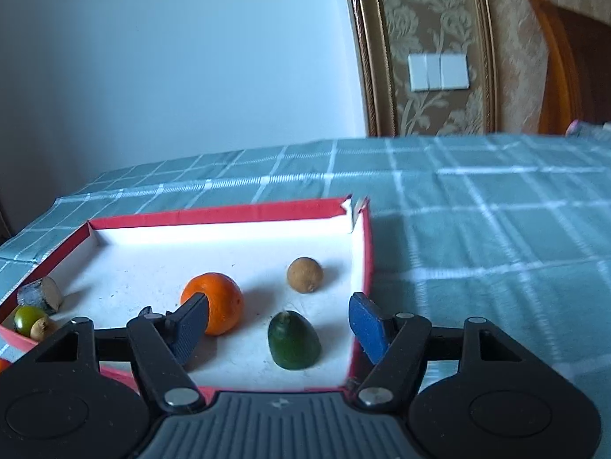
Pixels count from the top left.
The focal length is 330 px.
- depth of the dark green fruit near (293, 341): 17.4 centimetres.
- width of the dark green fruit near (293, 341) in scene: 2.8 centimetres.
